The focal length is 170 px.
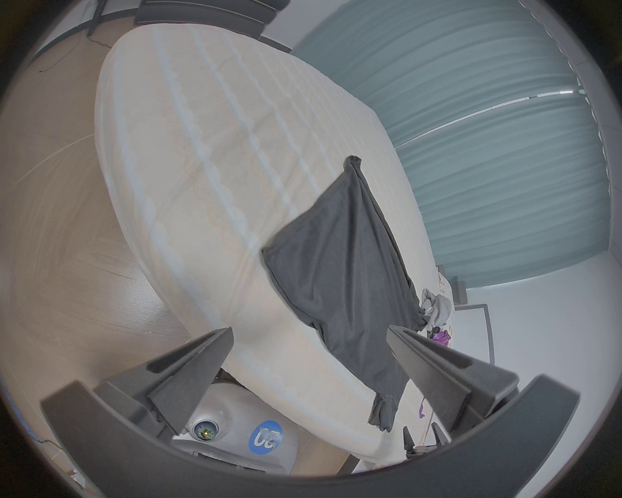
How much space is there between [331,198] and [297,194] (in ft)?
0.243

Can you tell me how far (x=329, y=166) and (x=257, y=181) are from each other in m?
0.182

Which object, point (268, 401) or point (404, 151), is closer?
point (268, 401)

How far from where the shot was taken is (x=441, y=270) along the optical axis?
158.8 cm

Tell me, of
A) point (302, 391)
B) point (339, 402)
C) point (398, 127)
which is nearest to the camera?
point (302, 391)

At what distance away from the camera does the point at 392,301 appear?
1.267ft

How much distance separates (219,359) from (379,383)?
0.370 meters

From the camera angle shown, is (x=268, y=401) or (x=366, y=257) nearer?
(x=268, y=401)

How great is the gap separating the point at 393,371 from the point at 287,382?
331mm

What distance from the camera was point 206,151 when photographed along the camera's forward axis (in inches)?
5.91

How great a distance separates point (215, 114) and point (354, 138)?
447 millimetres

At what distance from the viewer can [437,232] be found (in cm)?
144.7

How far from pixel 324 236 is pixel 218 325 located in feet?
0.586

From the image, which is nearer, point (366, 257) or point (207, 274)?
point (207, 274)

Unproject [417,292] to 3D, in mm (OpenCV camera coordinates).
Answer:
(438, 176, 608)

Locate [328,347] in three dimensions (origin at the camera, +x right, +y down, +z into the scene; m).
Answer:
(0.024, 0.133, 0.209)

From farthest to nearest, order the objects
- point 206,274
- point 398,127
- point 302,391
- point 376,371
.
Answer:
1. point 398,127
2. point 376,371
3. point 302,391
4. point 206,274

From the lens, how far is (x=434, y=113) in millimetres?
949

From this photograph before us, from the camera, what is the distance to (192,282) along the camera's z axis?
0.130 metres

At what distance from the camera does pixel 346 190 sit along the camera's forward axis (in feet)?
1.078

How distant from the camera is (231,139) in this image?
173 millimetres

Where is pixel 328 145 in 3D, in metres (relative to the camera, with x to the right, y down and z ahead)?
(0.041, -0.231, 0.337)

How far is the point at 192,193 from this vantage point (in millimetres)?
138
